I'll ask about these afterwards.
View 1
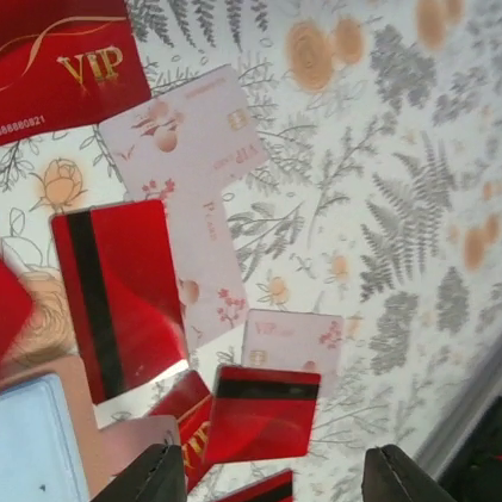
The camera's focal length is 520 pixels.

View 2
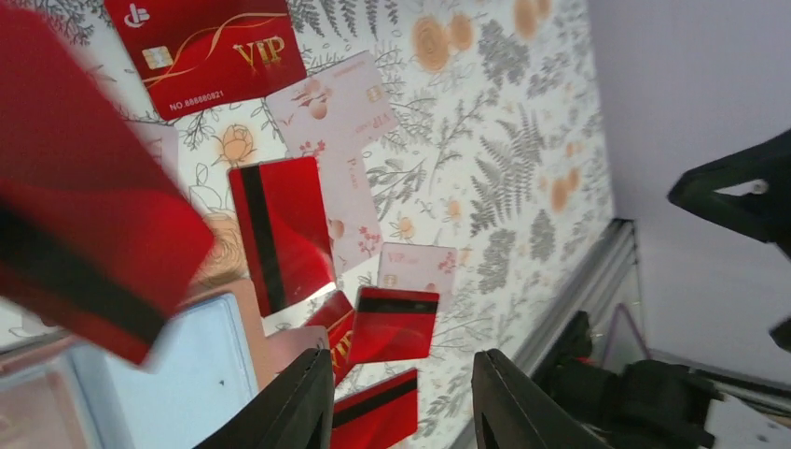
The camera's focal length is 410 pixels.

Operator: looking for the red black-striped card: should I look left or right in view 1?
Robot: Left
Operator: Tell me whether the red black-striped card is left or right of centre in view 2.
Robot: Left
